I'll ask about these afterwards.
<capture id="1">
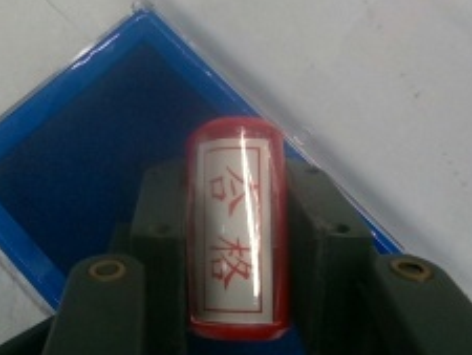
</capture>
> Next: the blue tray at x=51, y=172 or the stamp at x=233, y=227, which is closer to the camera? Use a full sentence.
Of the blue tray at x=51, y=172 and the stamp at x=233, y=227, the camera is closer to the stamp.
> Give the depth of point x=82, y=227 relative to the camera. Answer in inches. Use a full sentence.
In this image, the depth of point x=82, y=227 is roughly 5.0 inches.
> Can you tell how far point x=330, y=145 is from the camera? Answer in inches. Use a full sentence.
Along the camera's viewing axis, point x=330, y=145 is 6.4 inches out.
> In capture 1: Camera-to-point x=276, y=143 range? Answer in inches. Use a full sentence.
The range from the camera to point x=276, y=143 is 3.7 inches.
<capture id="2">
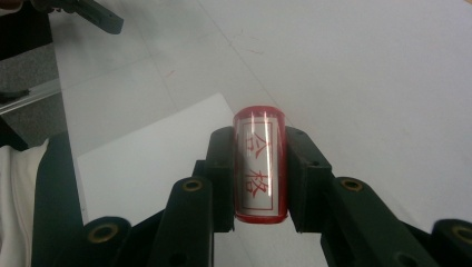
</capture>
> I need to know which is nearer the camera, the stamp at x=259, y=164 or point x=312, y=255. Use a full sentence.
Of the stamp at x=259, y=164 and point x=312, y=255, the lower depth value goes to the stamp at x=259, y=164.
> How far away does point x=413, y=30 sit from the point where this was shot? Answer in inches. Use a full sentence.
Along the camera's viewing axis, point x=413, y=30 is 11.5 inches out.
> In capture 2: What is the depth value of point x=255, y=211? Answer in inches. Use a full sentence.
From the lens, point x=255, y=211 is about 3.3 inches away.
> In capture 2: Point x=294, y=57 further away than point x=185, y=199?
Yep.
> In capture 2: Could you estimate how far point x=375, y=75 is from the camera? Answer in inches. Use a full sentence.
Looking through the camera, point x=375, y=75 is about 10.2 inches away.
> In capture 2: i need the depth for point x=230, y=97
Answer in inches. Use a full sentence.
Point x=230, y=97 sits 10.0 inches from the camera.
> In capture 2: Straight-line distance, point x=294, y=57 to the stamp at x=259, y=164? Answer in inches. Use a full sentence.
Taking depth into account, point x=294, y=57 and the stamp at x=259, y=164 are 8.7 inches apart.
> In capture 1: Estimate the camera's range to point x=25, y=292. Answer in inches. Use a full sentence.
Relative to the camera, point x=25, y=292 sits at a depth of 5.3 inches.
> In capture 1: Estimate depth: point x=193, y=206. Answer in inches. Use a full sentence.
From the lens, point x=193, y=206 is about 3.6 inches away.
